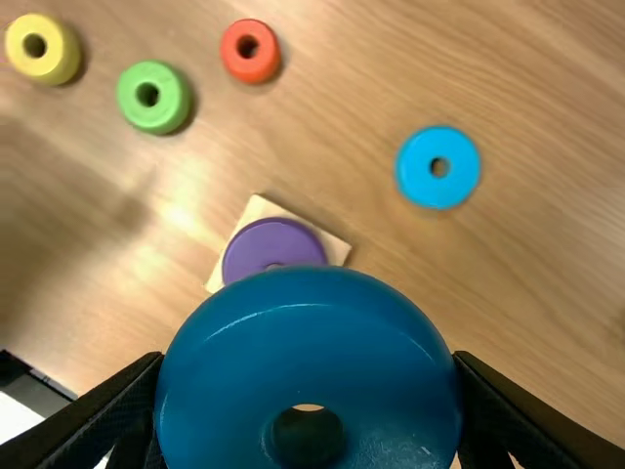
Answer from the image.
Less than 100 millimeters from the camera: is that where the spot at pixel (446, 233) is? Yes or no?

no

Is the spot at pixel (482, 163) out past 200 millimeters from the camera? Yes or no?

yes

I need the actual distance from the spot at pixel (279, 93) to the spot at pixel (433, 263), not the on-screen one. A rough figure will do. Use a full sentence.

The distance from the spot at pixel (279, 93) to the spot at pixel (433, 263) is 181 millimeters.

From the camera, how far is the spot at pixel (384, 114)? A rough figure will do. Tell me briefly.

The spot at pixel (384, 114) sits 292 millimeters from the camera.

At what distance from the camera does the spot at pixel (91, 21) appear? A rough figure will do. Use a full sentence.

The camera is separated from the spot at pixel (91, 21) by 288 millimeters.

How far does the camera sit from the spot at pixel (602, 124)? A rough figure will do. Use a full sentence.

Relative to the camera, the spot at pixel (602, 124) sits at a depth of 290 millimeters.

